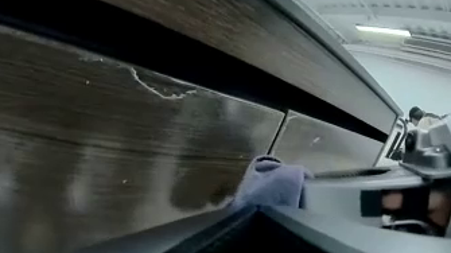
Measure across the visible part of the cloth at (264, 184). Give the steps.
Actual span ~ 4.9 cm
Edges: (243, 177), (301, 196)
Span in the image = sqrt((301 - 243)**2 + (196 - 177)**2) = 61 px
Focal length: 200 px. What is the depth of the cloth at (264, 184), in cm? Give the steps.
Depth = focal length * actual span / span in the image = 200 * 4.9 / 61 = 16.1 cm
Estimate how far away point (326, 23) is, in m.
4.635
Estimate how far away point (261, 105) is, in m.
0.188
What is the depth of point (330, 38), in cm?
20.1
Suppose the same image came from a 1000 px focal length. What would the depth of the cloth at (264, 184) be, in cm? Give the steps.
Depth = focal length * actual span / span in the image = 1000 * 4.9 / 61 = 80.3 cm
